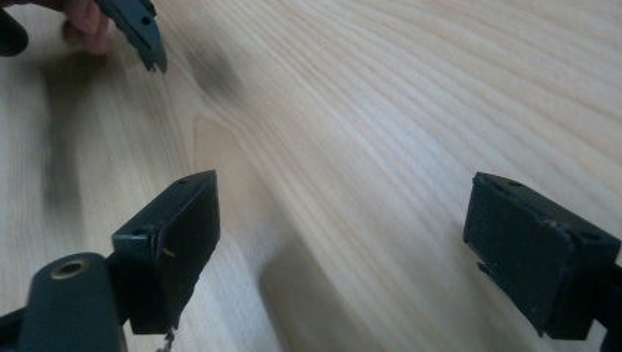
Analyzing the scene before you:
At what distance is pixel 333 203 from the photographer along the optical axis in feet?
0.399

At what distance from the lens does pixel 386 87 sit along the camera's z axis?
0.144 m

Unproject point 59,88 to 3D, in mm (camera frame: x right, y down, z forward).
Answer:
(-159, -55, 201)

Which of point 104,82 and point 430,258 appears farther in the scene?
point 104,82

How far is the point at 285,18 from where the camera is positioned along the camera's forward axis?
0.613 ft

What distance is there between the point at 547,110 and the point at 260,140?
0.116 meters

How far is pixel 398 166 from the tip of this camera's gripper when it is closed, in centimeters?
2.9

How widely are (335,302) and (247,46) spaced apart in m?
0.146

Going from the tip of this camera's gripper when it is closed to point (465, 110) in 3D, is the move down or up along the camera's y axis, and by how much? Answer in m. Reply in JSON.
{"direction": "up", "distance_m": 0.033}

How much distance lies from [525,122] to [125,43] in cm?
23.4

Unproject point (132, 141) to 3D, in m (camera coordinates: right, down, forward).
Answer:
(-0.091, -0.017, 0.163)

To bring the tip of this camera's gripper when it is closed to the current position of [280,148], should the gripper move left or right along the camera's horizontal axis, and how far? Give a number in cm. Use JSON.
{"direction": "left", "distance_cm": 2.2}

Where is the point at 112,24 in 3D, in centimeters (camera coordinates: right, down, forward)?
(-14.1, -10.7, 22.4)

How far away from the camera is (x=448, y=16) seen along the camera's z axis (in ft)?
0.520

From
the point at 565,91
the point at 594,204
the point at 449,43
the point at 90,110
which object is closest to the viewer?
the point at 594,204

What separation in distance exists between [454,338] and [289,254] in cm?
5.7

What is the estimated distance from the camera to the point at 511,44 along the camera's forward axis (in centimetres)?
14.1

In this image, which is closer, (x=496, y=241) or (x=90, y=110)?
(x=496, y=241)

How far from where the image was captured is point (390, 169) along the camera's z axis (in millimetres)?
123

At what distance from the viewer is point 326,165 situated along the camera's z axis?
13.1 cm

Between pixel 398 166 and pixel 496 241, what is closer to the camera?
pixel 496 241

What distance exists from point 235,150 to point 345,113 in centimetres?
5.2

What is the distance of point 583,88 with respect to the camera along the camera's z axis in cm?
12.3

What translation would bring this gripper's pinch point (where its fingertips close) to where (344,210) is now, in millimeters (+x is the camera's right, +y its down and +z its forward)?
(4, 6, 7)

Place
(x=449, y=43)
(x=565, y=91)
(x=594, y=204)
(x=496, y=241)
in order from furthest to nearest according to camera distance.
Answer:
(x=449, y=43) → (x=565, y=91) → (x=594, y=204) → (x=496, y=241)

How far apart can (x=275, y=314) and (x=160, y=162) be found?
0.092 metres

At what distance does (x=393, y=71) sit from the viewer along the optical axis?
148 mm
